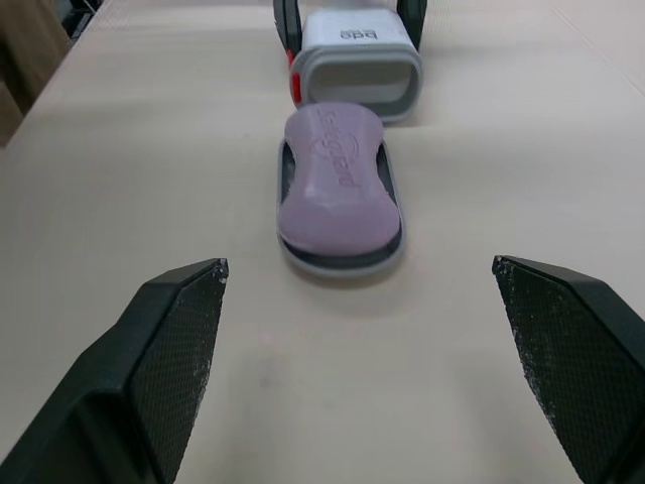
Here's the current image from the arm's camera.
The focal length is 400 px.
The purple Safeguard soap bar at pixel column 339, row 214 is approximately 5 cm in width.
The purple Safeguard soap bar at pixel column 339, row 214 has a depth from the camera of 15 cm.
